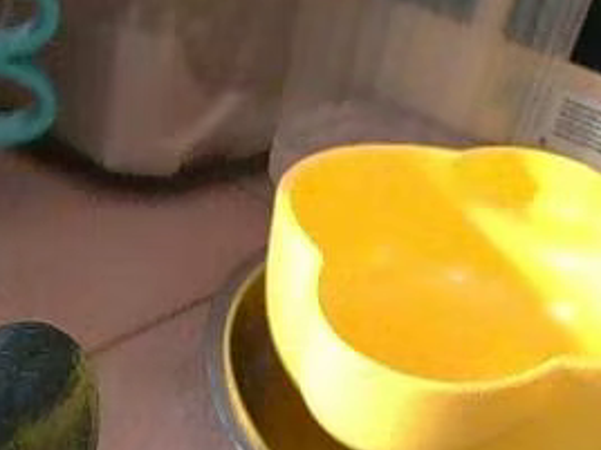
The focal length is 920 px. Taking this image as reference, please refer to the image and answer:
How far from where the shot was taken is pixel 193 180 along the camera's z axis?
0.338m

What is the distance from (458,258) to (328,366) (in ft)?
0.355

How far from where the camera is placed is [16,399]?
79mm

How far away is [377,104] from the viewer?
0.951ft

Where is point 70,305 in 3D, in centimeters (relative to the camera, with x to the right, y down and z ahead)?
(-6.5, 2.3, 25.5)

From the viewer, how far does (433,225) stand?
261 millimetres

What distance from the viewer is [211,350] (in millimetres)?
224

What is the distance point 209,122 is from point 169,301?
7.3 centimetres

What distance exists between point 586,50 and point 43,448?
300 mm

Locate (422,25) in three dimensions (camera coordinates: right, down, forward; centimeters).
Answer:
(3.7, -6.0, 27.9)

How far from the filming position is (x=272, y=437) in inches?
8.35

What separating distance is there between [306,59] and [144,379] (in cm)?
12.0

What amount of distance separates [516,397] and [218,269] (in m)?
0.142

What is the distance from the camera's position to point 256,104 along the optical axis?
1.054 feet

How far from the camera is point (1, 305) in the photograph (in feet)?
0.816

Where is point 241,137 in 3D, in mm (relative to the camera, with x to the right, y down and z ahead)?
(-21, -30, 325)

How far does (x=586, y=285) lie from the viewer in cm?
25.1
